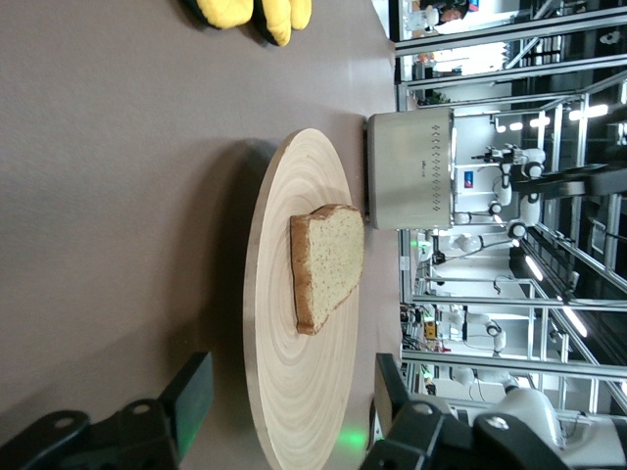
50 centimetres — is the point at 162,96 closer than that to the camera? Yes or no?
Yes
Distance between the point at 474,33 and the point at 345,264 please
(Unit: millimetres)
Looks like 1134 millimetres.
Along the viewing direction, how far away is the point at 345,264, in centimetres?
Maybe 42.7 centimetres.
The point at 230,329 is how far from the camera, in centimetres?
Roughly 27.7 centimetres from the viewpoint.
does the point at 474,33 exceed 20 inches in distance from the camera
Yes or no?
Yes
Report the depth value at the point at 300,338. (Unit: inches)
Looks like 14.6 inches.
